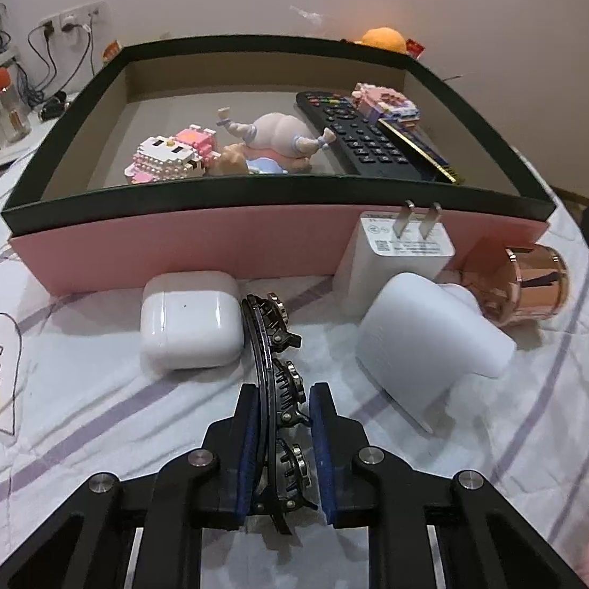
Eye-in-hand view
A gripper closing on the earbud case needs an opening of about 0.04 m.
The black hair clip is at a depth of 0.12 m.
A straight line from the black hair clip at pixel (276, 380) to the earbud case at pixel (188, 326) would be 0.04 m long.
